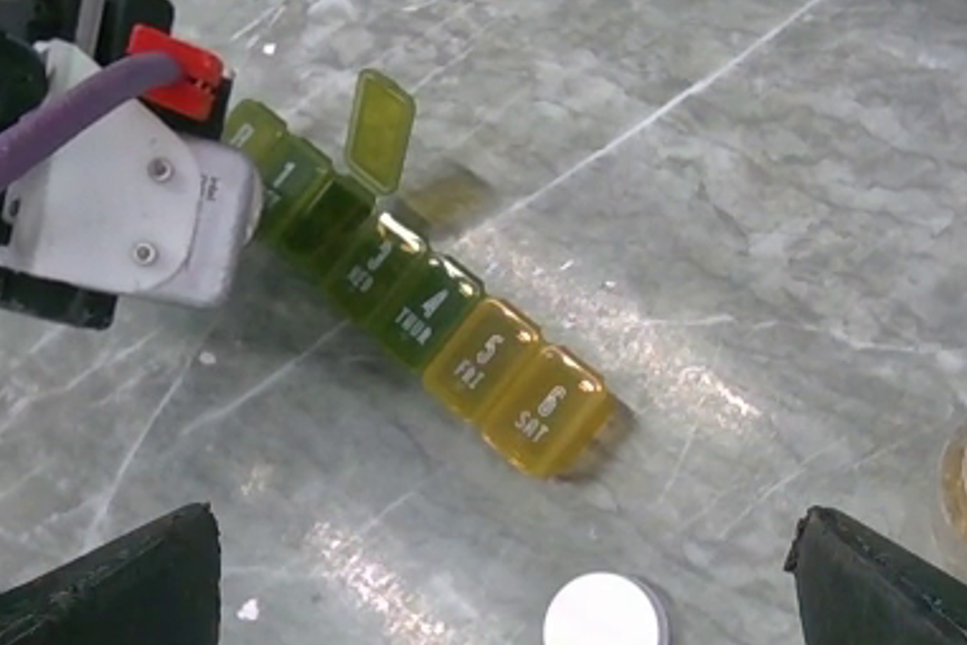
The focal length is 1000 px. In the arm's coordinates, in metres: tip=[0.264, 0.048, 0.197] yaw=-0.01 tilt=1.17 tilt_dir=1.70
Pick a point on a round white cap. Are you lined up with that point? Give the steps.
Round white cap: pixel (607, 636)
Spot straight below the gripper: (721, 614)
Error right in the picture ≈ -0.035 m
Error up in the picture ≈ -0.007 m
Picture right, in the arm's axes = (cos(yaw), sin(yaw)) = (cos(-0.01), sin(-0.01)) = (1.000, -0.010)
Picture up, in the arm's axes = (-sin(yaw), cos(yaw)) = (0.010, 1.000)
Move = error right · picture right + error up · picture up = -0.035 · (1.000, -0.010) + (-0.007) · (0.010, 1.000) = (-0.035, -0.007) m
Goal = tip + move = (0.264, 0.048) + (-0.035, -0.007) = (0.229, 0.041) m
Length of the move = √((-0.035)² + (-0.007)²) = 0.036 m
Lined up (within 0.02 m)? 0.036 ≥ 0.02, so no
